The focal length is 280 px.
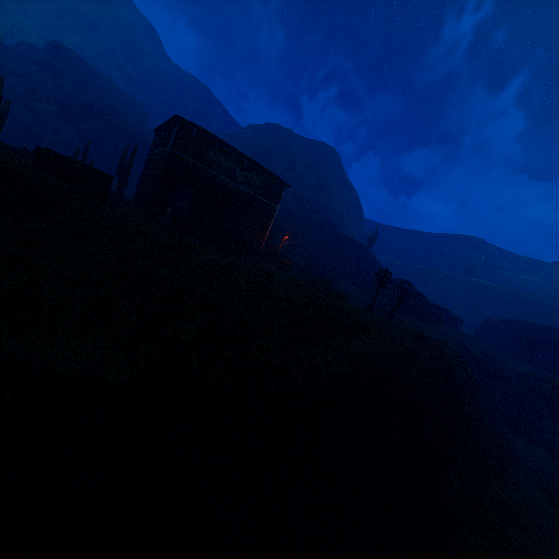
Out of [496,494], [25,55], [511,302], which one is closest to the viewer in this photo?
[496,494]

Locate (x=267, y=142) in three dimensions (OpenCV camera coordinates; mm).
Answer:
(-2558, -29649, 60625)

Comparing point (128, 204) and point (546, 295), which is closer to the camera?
point (128, 204)

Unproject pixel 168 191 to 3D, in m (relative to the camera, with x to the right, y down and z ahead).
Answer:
(-7.96, -6.27, 19.97)

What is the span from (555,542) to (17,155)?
104ft

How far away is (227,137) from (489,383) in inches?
2525

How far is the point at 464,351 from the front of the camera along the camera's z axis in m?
27.3

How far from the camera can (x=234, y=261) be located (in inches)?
653

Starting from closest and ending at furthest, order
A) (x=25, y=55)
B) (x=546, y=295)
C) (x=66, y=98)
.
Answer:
(x=66, y=98) < (x=25, y=55) < (x=546, y=295)

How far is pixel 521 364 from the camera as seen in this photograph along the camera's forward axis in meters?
28.8

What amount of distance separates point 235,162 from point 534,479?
2780 cm

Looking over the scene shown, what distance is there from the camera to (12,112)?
35.8 metres

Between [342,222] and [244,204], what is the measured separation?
125 feet

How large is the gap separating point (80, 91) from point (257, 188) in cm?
3949

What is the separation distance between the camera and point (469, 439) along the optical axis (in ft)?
46.4

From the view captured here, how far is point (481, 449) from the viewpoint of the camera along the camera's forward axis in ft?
46.9

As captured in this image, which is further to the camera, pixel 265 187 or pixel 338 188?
pixel 338 188

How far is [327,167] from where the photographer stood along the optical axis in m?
65.7

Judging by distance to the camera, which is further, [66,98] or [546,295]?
[546,295]

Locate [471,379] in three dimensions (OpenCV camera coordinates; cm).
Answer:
(1273, 664, 1856)

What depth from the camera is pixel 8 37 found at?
56.1 m

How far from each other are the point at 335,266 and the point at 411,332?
2049 cm

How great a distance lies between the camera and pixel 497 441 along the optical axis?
15.9m
